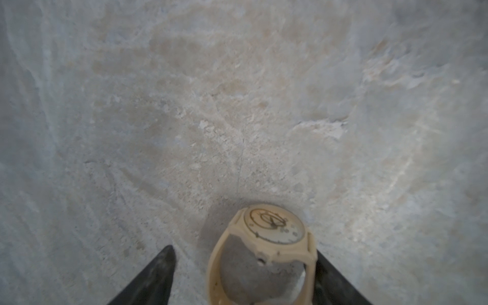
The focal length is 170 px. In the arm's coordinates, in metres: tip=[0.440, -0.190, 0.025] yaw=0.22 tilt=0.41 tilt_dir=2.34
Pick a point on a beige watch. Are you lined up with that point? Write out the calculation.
Beige watch: pixel (273, 230)
Going straight down, the gripper lands at: (244, 242)
Error right in the picture ≈ 0.017 m
Error up in the picture ≈ 0.019 m
Picture right, in the arm's axes = (cos(yaw), sin(yaw)) = (cos(0.22), sin(0.22)) = (0.976, 0.218)
Picture up, in the arm's axes = (-sin(yaw), cos(yaw)) = (-0.218, 0.976)
Move = error right · picture right + error up · picture up = 0.017 · (0.976, 0.218) + 0.019 · (-0.218, 0.976) = (0.012, 0.022) m
New position = tip + move = (0.440, -0.190) + (0.012, 0.022) = (0.452, -0.168) m
Distance to move = √(0.012² + 0.022²) = 0.025 m
Lined up (within 0.02 m)? 0.025 ≥ 0.02, so no
